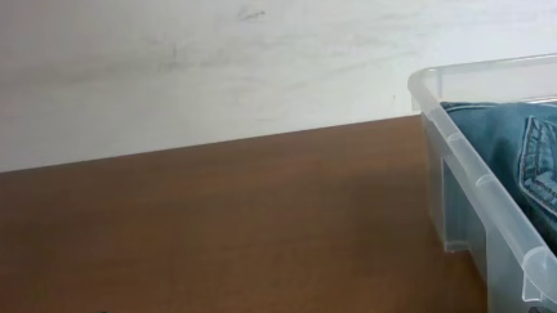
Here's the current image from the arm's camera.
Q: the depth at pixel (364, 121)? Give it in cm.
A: 62.8
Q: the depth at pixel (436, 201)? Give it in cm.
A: 36.6
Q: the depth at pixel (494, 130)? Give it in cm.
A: 27.3
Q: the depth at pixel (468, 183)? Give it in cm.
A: 20.9
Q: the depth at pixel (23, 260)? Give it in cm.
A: 44.8
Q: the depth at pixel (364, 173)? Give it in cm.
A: 49.1
